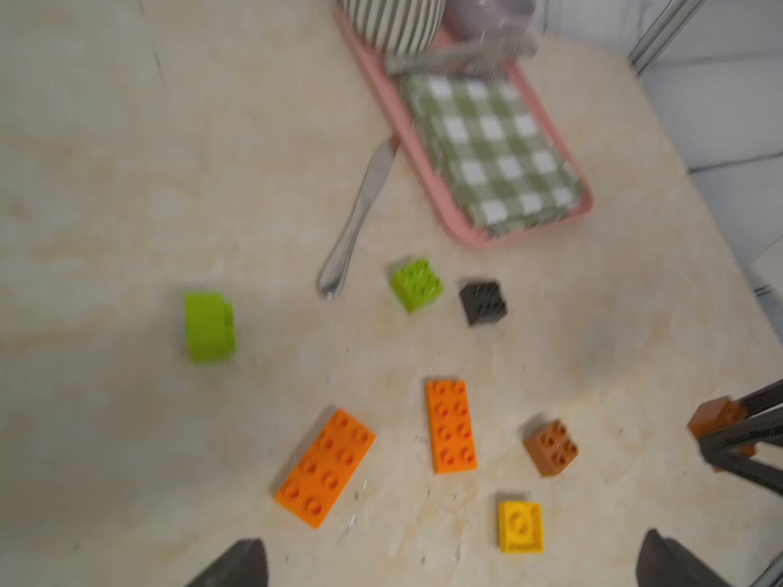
- sideways move to the orange brick at (326,466) (metres): 0.07 left
- the brown lego brick at (550,446) left or right of hand: right
- gripper advance to level with the orange brick at (326,466) (metres): 0.12
